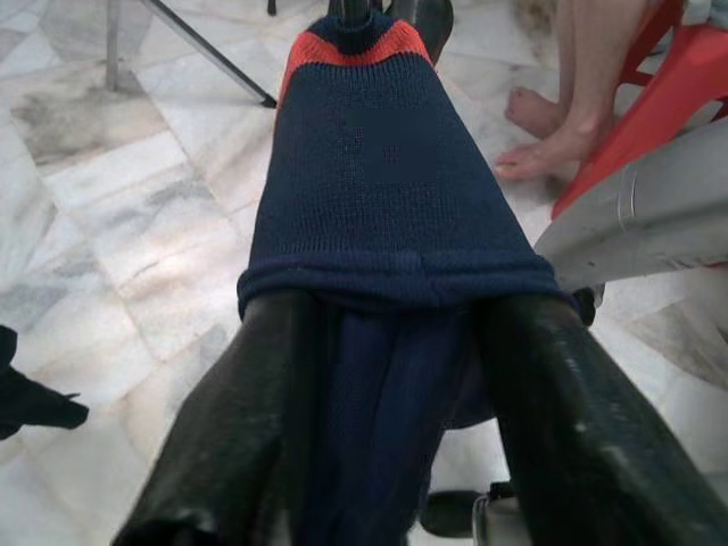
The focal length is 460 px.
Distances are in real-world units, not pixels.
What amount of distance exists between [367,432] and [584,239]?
0.408 meters

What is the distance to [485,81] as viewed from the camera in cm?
108.5

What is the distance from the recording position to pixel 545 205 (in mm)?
958

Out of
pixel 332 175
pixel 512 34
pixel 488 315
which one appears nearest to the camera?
pixel 488 315

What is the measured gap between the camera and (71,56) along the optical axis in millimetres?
1151

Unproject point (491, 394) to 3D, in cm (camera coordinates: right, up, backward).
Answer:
(2.4, -2.2, -8.4)

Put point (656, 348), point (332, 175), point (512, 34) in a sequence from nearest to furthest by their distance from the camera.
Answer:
1. point (332, 175)
2. point (656, 348)
3. point (512, 34)

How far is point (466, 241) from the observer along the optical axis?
8.2cm

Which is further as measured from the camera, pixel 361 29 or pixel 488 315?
pixel 361 29

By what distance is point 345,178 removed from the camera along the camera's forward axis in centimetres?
10.6

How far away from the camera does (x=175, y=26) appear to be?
0.897 metres

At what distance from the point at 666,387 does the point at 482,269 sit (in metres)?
0.948

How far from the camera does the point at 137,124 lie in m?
1.063

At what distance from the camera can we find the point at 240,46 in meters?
1.144

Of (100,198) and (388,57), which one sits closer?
(388,57)

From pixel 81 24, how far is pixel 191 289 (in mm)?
849

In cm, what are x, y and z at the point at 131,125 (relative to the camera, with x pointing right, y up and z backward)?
(-54.3, 35.3, -106.2)

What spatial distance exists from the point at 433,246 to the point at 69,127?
1.257 meters

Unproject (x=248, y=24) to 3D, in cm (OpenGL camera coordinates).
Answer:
(-29.7, 65.2, -117.2)

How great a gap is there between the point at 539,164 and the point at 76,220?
0.960 m

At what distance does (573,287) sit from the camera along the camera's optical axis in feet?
1.610

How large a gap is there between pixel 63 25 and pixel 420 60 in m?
1.471

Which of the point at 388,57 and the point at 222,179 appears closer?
the point at 388,57
